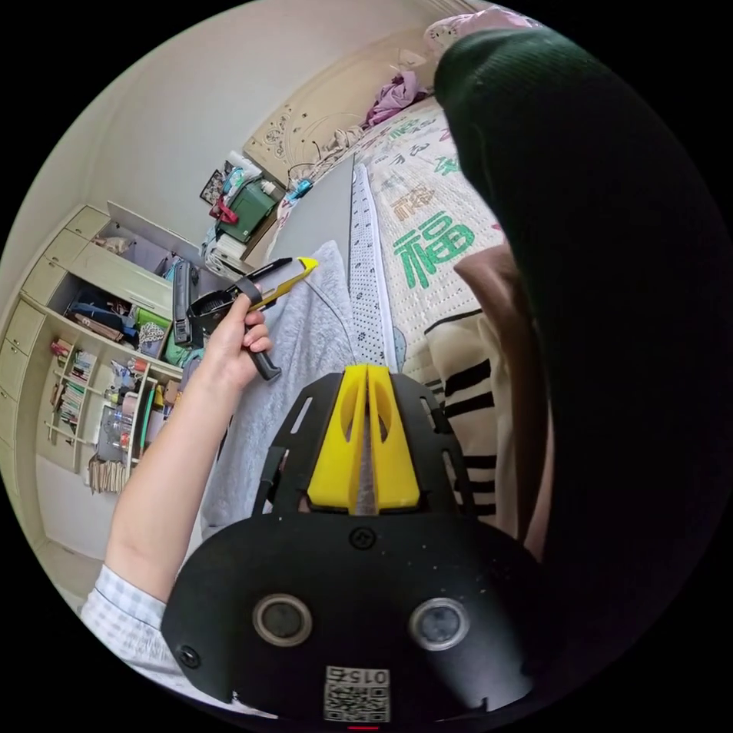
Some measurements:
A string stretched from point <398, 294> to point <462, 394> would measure 7.2 inches.
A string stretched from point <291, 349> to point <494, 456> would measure 14.2 inches.
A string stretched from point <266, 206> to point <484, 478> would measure 100.8 inches.
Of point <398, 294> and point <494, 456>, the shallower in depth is point <494, 456>.
